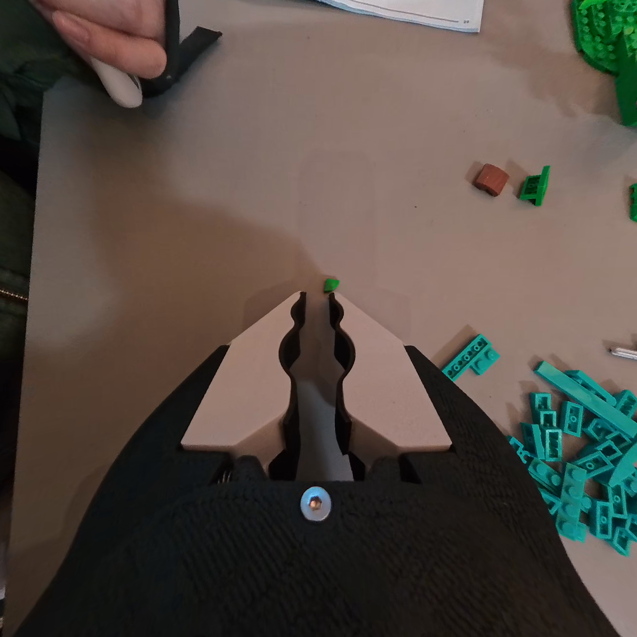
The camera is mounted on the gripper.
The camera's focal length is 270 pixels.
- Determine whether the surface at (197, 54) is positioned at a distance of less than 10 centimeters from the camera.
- No.
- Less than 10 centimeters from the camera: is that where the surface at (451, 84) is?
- No.
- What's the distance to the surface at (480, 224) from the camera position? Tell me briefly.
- I'd say 16.7 centimeters.
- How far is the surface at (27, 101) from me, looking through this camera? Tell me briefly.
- Depth: 18.3 centimeters.
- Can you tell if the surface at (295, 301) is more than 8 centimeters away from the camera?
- Yes.
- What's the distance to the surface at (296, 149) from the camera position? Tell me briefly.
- It's about 17.8 centimeters away.
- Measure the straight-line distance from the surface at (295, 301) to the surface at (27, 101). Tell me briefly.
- About 24.3 centimeters.
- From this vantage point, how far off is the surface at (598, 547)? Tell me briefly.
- I'd estimate 12.9 centimeters.
